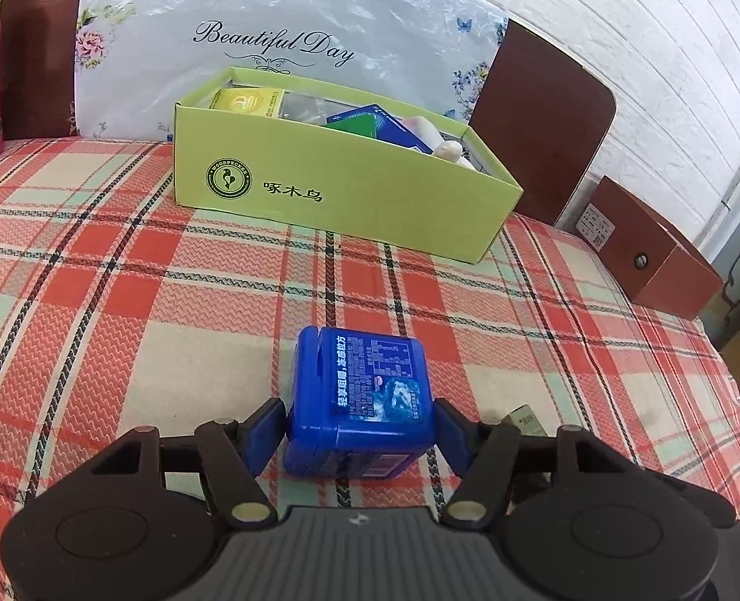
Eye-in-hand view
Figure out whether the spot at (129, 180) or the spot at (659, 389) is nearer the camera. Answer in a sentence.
I'd say the spot at (129, 180).

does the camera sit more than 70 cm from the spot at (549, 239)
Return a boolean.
False

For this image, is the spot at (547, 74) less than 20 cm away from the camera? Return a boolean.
False

